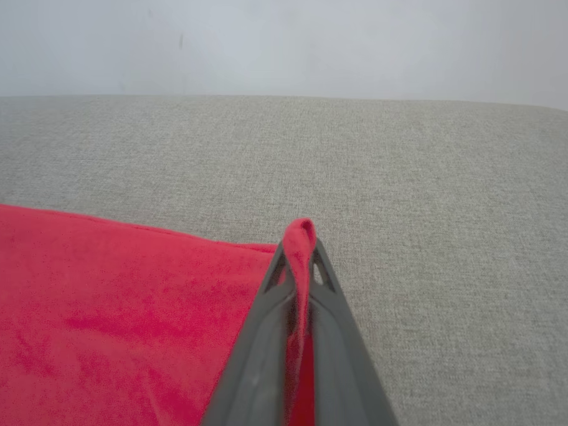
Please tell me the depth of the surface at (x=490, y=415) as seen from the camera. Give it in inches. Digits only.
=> 4.4
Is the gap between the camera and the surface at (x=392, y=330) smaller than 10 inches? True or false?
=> true
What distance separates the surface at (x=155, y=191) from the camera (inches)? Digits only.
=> 7.8
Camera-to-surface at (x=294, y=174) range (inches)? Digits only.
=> 8.1
